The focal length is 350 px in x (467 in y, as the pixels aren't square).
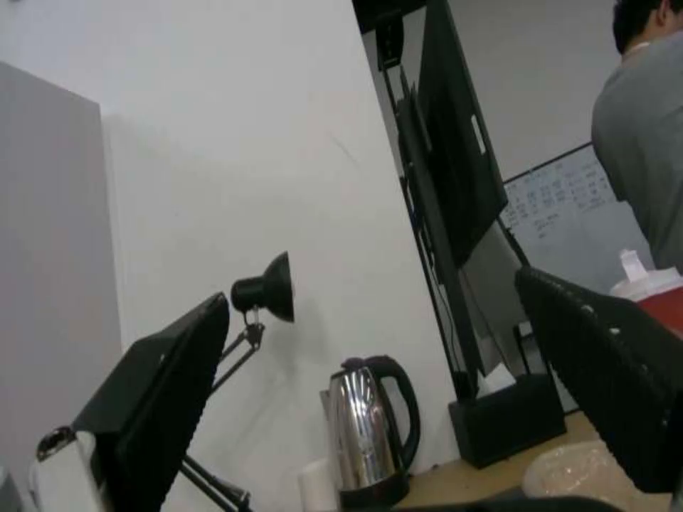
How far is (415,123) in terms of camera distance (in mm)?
1106

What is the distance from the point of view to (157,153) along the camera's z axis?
1.058 metres

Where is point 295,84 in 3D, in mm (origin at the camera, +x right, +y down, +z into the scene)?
(-137, -394, 1029)

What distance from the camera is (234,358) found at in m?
0.929

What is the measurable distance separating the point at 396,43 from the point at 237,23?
719mm

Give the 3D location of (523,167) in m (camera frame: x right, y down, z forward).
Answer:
(1.622, -0.621, 3.051)

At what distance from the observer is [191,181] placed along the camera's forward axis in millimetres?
1029

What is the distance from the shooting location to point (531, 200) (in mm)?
2715

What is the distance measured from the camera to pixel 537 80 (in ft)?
10.356

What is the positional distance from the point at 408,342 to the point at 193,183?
710 mm

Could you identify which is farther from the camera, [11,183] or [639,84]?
[639,84]

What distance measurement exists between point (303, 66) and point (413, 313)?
635 millimetres

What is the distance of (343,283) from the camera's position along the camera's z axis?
0.921 m

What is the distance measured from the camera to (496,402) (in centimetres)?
71.9

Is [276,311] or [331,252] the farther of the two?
[331,252]

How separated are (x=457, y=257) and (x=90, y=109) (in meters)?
1.200

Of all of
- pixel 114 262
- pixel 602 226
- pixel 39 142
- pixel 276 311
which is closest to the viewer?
pixel 276 311

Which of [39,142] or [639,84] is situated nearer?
[39,142]

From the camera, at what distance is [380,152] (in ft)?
3.151

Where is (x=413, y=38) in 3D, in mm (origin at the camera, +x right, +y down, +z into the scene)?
(728, -1696, 3496)

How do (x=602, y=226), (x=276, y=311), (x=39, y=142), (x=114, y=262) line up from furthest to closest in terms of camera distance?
(x=602, y=226) → (x=114, y=262) → (x=39, y=142) → (x=276, y=311)

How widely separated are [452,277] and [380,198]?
0.930ft

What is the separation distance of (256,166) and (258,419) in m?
0.531
